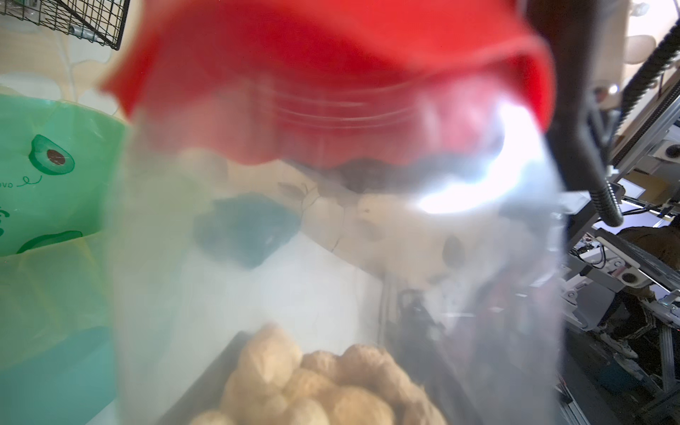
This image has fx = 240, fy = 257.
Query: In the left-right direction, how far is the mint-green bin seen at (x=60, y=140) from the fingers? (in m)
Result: Just about 0.314 m left.
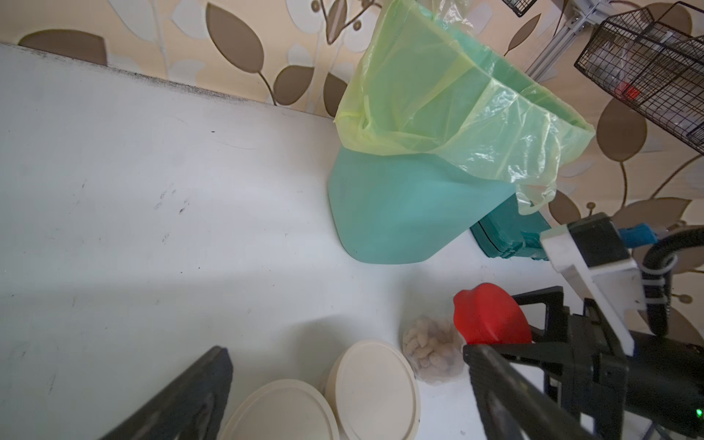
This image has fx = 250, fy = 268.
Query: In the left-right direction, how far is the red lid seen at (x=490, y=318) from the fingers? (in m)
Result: Just about 0.135 m right.
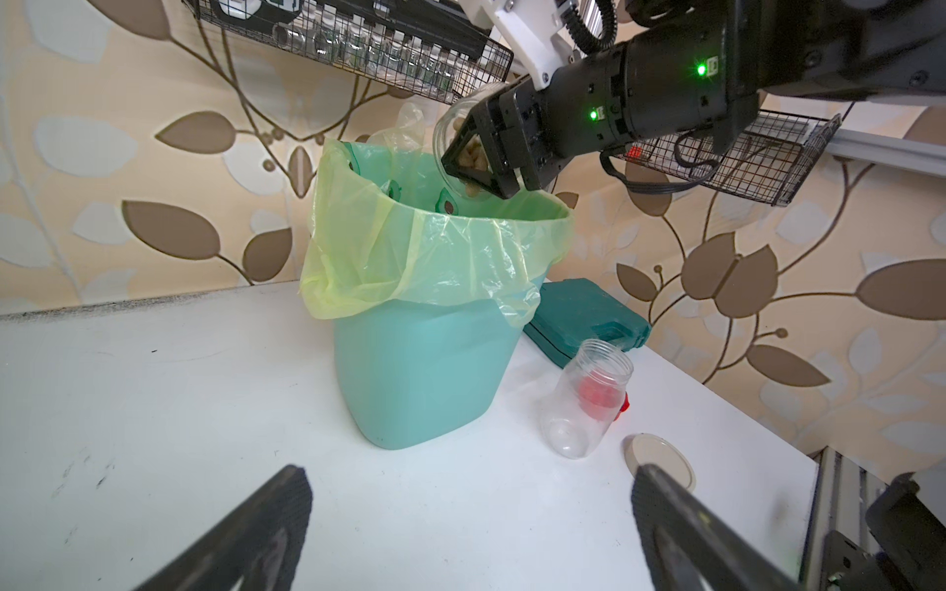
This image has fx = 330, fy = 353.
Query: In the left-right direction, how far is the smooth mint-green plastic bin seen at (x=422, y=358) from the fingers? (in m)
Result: Just about 0.044 m left.
